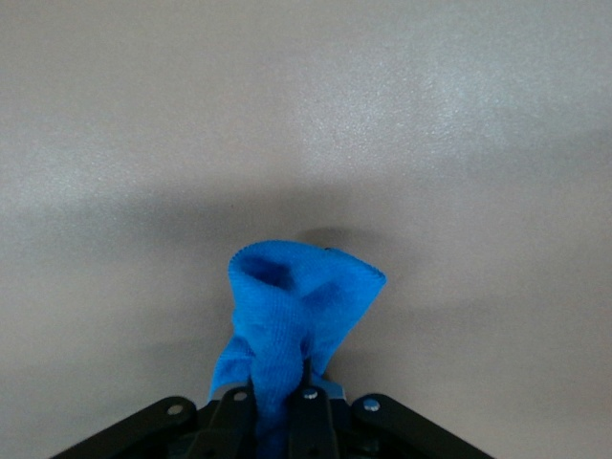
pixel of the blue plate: Not visible.
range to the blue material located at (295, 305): 12.8 cm.
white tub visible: No.
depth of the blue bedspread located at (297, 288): Not found.
